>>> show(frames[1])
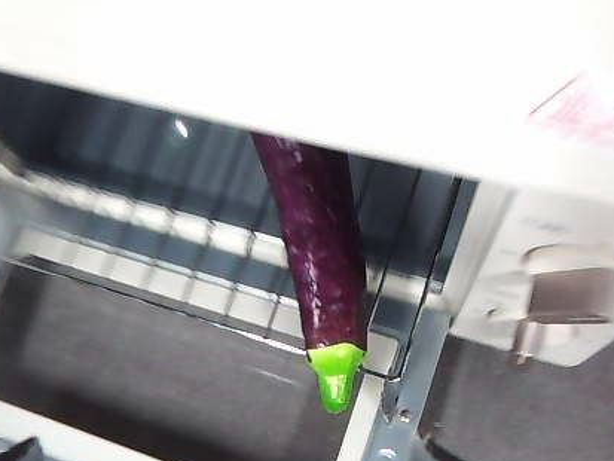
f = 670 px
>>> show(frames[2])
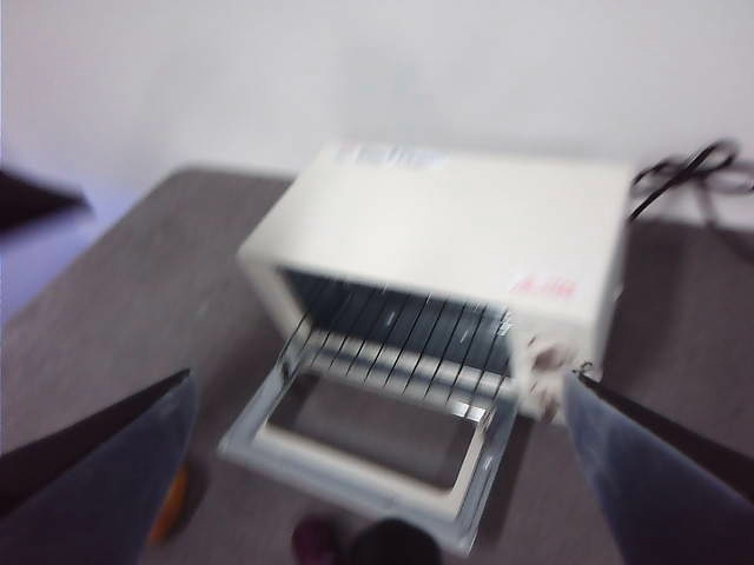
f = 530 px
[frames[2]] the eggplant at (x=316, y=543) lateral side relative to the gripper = left
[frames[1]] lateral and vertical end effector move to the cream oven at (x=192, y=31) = left by 13 mm, then up by 83 mm
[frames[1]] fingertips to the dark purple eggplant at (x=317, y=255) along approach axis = 169 mm
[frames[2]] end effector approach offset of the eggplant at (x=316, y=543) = 273 mm
